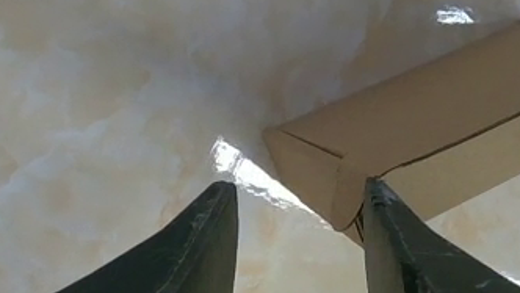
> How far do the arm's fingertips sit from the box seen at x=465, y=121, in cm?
The fingertips are 5.8 cm from the box seen at x=465, y=121.
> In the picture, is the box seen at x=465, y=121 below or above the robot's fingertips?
The box seen at x=465, y=121 appears above the robot's fingertips in the picture.
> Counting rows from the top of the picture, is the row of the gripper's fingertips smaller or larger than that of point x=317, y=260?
The row number is smaller for the gripper's fingertips.
